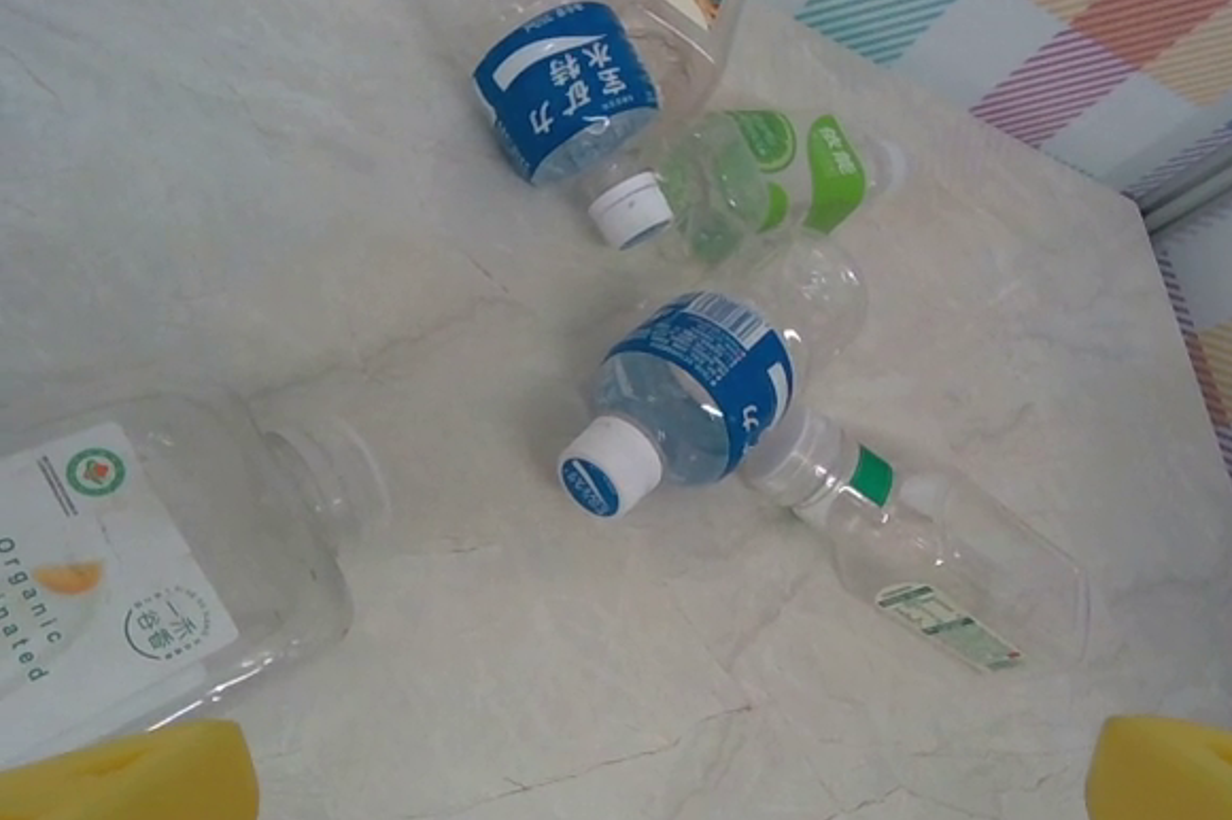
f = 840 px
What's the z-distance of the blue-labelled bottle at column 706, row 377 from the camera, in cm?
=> I'd estimate 28.7 centimetres.
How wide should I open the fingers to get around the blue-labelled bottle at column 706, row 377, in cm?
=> Around 5.9 centimetres, I'd say.
